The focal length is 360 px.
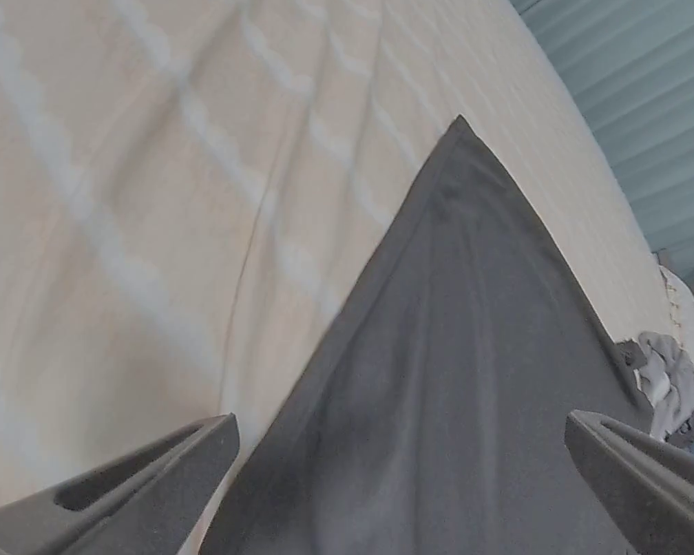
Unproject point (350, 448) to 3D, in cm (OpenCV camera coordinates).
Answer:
(0.0, 8.8, 17.7)

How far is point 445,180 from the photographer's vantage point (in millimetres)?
294

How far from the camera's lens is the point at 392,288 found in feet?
0.738

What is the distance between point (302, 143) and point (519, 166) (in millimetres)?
339

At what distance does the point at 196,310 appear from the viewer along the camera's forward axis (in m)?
0.156

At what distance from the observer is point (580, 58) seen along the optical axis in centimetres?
109.7

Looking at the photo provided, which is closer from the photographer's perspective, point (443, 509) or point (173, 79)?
point (173, 79)

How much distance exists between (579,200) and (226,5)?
649 mm

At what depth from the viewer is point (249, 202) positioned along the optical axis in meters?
0.185

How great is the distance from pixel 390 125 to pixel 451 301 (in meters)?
0.151

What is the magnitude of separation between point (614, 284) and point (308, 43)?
26.63 inches

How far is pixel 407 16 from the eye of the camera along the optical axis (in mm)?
364

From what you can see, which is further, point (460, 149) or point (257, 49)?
point (460, 149)

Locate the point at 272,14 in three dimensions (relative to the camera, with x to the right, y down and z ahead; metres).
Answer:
(-0.061, -0.195, 0.228)

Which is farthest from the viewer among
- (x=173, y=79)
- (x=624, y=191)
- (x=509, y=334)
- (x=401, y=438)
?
(x=624, y=191)

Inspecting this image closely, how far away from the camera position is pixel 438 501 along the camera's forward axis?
0.659ft

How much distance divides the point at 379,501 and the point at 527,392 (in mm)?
182

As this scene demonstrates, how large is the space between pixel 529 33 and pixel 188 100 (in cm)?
124.3

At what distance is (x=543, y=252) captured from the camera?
0.378 m

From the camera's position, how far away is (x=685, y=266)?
1369 mm

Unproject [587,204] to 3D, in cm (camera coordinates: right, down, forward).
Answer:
(48.6, -14.3, 61.8)

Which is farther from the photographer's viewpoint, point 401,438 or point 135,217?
point 401,438

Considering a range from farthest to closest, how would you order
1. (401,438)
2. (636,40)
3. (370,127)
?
(636,40) > (370,127) > (401,438)
